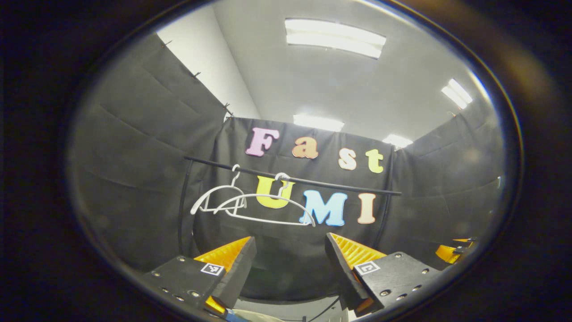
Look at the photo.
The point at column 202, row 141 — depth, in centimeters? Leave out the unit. 120
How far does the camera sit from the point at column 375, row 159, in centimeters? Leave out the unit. 107
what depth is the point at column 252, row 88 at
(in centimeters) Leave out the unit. 245
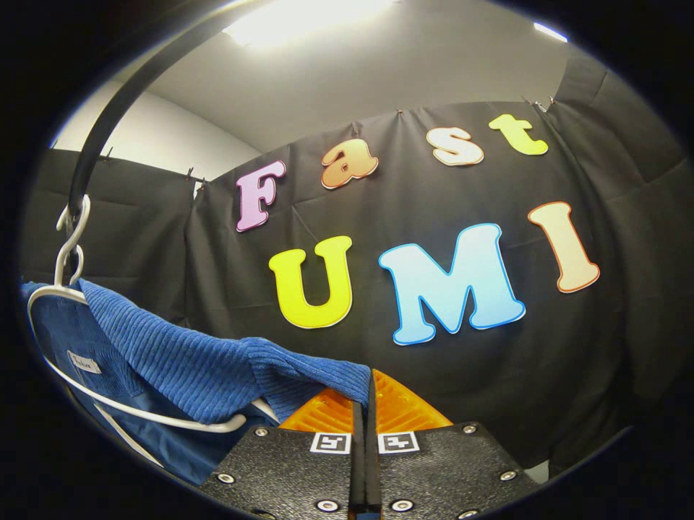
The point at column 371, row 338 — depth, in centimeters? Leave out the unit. 60
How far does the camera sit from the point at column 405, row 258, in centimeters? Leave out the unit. 62
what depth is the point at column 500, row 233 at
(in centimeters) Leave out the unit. 52
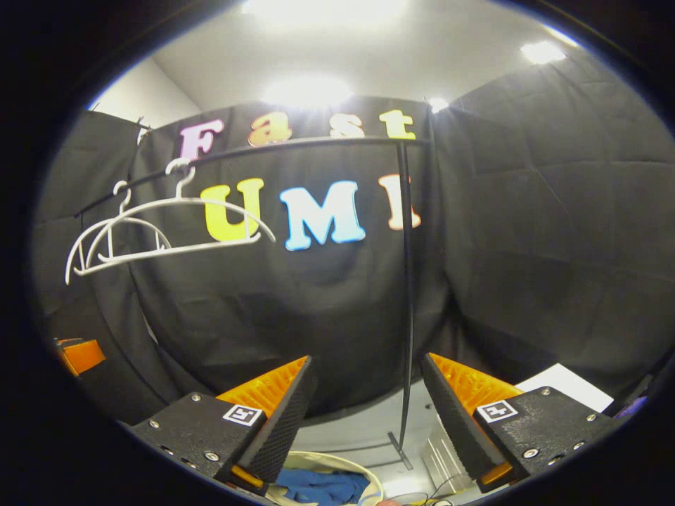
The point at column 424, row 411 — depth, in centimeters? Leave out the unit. 83
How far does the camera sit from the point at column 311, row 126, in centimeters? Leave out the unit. 97
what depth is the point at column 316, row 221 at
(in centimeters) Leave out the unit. 98
